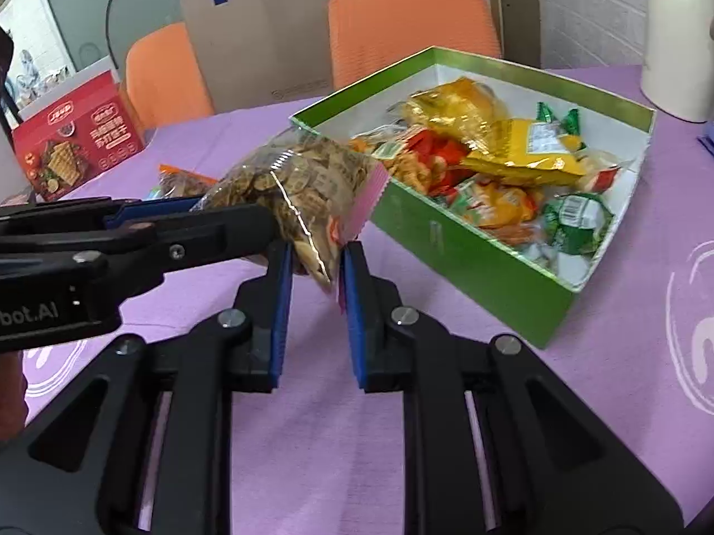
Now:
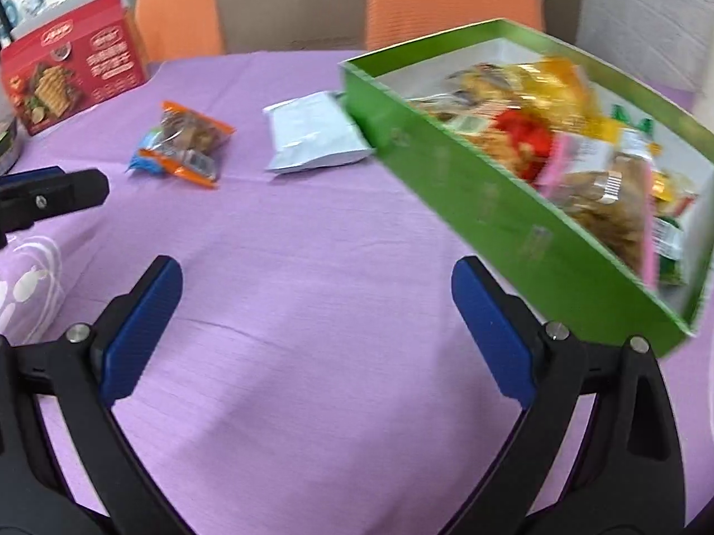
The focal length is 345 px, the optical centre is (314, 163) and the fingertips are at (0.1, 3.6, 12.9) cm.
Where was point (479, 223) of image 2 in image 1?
[398, 227]
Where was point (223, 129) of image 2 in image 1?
[209, 182]
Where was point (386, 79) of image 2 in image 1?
[332, 122]
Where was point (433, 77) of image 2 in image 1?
[375, 112]
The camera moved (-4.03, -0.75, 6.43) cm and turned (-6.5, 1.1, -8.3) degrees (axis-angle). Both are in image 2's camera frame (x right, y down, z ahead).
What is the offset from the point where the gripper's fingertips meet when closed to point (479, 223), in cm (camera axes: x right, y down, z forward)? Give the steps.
In image 1: (398, 227)
Lens distortion: too large to triangulate
Depth ≈ 17.1 cm
Right of the camera ≈ 9.0 cm
Down from the camera ≈ 3.3 cm
From the fingertips = (right, down, depth) - fingertips = (9.0, 3.3, 17.1) - (0.1, 3.6, 12.9) = (8.9, -0.3, 4.2) cm
Between the fingers? no
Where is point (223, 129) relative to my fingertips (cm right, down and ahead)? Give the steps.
In image 1: (209, 182)
Lens distortion: too large to triangulate
Depth ≈ 29.9 cm
Right of the camera ≈ -8.1 cm
Down from the camera ≈ -3.1 cm
From the fingertips = (right, down, depth) - fingertips = (-8.1, -3.1, 29.9) - (0.1, 3.6, 12.9) = (-8.2, -6.7, 17.0) cm
Between the fingers? no
